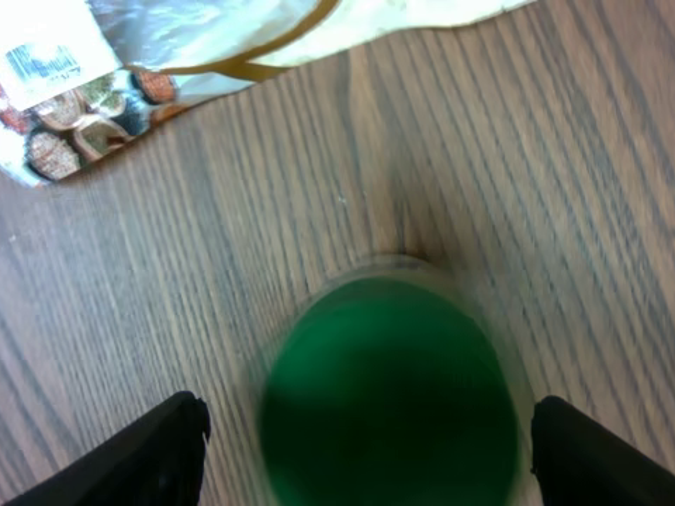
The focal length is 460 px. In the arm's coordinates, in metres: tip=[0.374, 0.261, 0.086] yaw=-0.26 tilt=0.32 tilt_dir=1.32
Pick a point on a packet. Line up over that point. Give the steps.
Packet: pixel (54, 99)
Spot straight below the gripper: (379, 418)
Error right in the picture ≈ -0.115 m
Error up in the picture ≈ 0.080 m
Picture right, in the arm's axes = (cos(yaw), sin(yaw)) = (cos(-0.26), sin(-0.26)) = (0.966, -0.257)
Picture up, in the arm's axes = (-sin(yaw), cos(yaw)) = (0.257, 0.966)
Move = error right × picture right + error up × picture up = -0.115 × (0.966, -0.257) + 0.080 × (0.257, 0.966) = (-0.091, 0.107) m
Target = tip + move = (0.374, 0.261) + (-0.091, 0.107) = (0.283, 0.368) m
Distance to move = √((-0.091)² + 0.107²) = 0.140 m
Lined up to begin with (within 0.02 m)? 0.140 ≥ 0.02, so no
